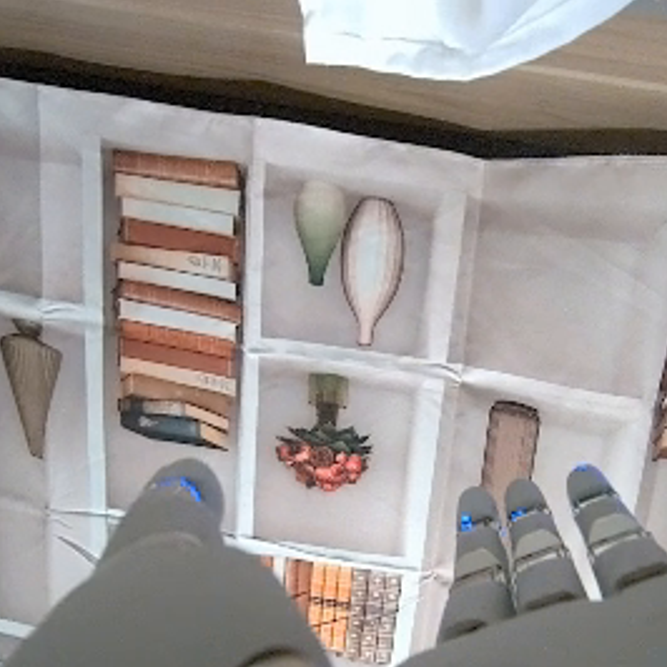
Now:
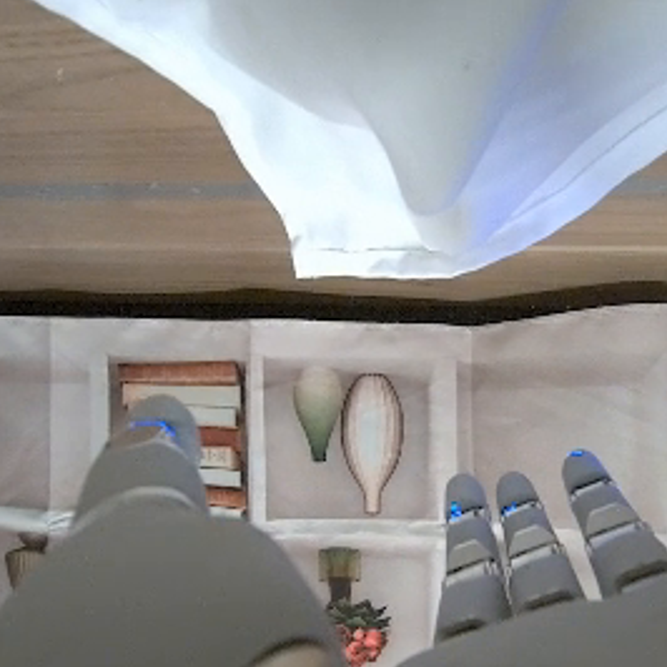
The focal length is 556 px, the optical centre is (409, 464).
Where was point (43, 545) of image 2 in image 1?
[37, 333]
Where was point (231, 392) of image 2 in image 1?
[231, 197]
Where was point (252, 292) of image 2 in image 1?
[257, 85]
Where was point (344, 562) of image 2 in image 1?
[333, 389]
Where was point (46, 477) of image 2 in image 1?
[38, 264]
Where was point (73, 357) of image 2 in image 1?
[64, 134]
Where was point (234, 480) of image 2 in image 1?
[229, 292]
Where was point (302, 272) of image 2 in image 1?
[312, 57]
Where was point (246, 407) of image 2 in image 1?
[246, 216]
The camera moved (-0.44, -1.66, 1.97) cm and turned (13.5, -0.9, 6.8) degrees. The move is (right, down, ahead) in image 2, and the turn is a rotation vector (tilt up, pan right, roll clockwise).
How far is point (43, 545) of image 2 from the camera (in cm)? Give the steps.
Same point in image 1: (37, 333)
Lens distortion: small, but non-square pixels can throw off triangulation
Depth ≈ 56.3 cm
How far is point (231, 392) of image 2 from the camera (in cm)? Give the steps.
Same point in image 1: (231, 197)
Lens distortion: small, but non-square pixels can throw off triangulation
Depth ≈ 53.1 cm
